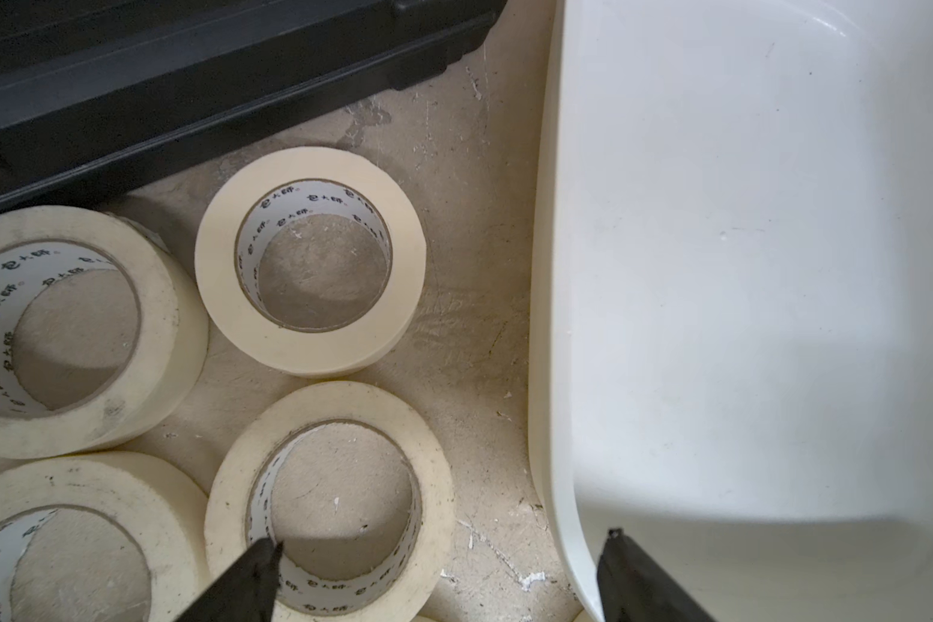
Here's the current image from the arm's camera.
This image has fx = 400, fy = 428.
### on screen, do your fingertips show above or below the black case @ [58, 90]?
Below.

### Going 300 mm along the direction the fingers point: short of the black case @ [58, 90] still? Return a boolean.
False

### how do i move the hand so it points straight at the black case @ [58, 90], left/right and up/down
Left 164 mm; up 97 mm.

